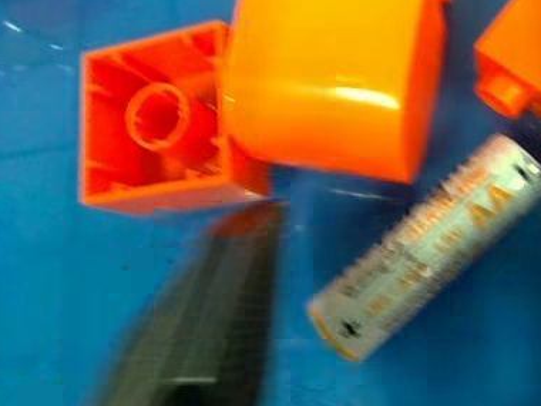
Range to the battery at (429, 248)? The camera is 9.7 cm from the battery at (429, 248).
Where along the depth axis is the larger orange block at (329, 60), counting from the camera? 9.0 cm, roughly.
By what amount is pixel (187, 158) deeper than pixel (379, 71)? 2.6 cm behind.
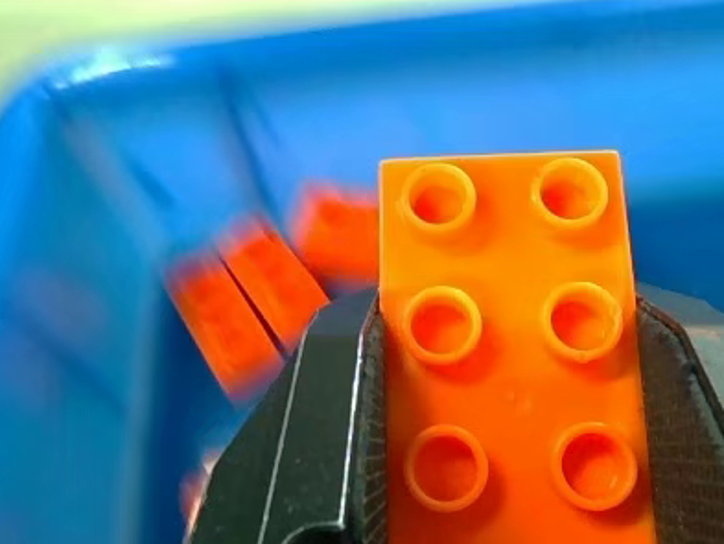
Range to the orange brick at (516, 443)? The camera is 8.1 cm from the orange brick at (516, 443).
Where along the depth axis is pixel (303, 301), counting from the camera? 16.6 cm, roughly.
By what amount is pixel (39, 187) deeper than pixel (717, 402)? 7.6 cm behind.
